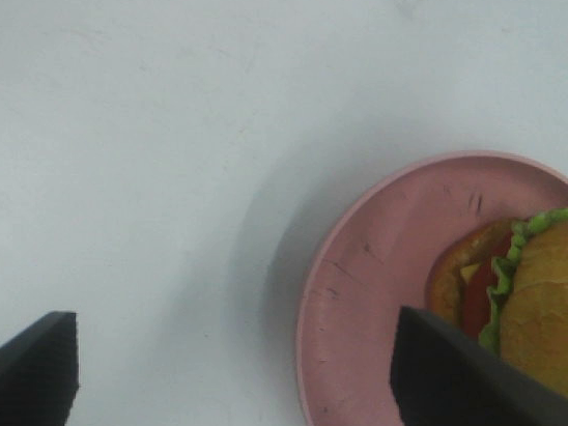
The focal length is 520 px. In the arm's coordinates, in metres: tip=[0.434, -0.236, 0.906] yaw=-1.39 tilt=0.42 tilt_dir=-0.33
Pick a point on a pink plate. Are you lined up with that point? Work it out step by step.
Pink plate: pixel (371, 296)
Spot straight below the gripper: (165, 272)
Offset right in the image ~ 0.113 m
Offset up in the image ~ -0.014 m
Image right, in the arm's axes = (cos(yaw), sin(yaw)) = (cos(-1.39), sin(-1.39)) = (0.180, -0.984)
Image up, in the arm's axes = (-sin(yaw), cos(yaw)) = (0.984, 0.180)
Move = offset right * image right + offset up * image up = 0.113 * (0.180, -0.984) + (-0.014) * (0.984, 0.180) = (0.007, -0.114) m
Goal = tip + move = (0.434, -0.236) + (0.007, -0.114) = (0.441, -0.350) m
Distance to move = sqrt(0.007**2 + (-0.114)**2) = 0.114 m
Lined up (within 0.02 m)? 0.114 >= 0.02, so no
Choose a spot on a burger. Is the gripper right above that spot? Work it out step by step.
Burger: pixel (532, 301)
Spot straight below the gripper: (165, 272)
Offset right in the image ~ 0.147 m
Offset up in the image ~ -0.004 m
Image right, in the arm's axes = (cos(yaw), sin(yaw)) = (cos(-1.39), sin(-1.39)) = (0.180, -0.984)
Image up, in the arm's axes = (-sin(yaw), cos(yaw)) = (0.984, 0.180)
Move = offset right * image right + offset up * image up = 0.147 * (0.180, -0.984) + (-0.004) * (0.984, 0.180) = (0.023, -0.145) m
Goal = tip + move = (0.434, -0.236) + (0.023, -0.145) = (0.457, -0.381) m
Distance to move = sqrt(0.023**2 + (-0.145)**2) = 0.147 m
Lined up (within 0.02 m)? 0.147 >= 0.02, so no
